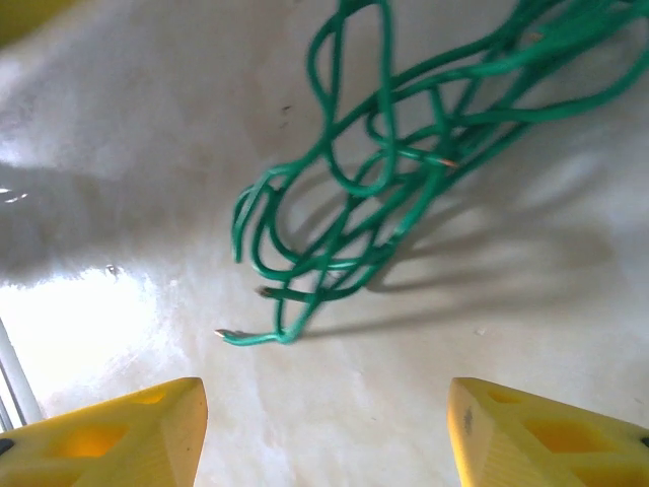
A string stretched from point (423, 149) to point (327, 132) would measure 0.030 metres.
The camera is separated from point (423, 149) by 0.117 metres.
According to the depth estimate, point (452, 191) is 0.114 metres from the camera.
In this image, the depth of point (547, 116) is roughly 0.101 metres.
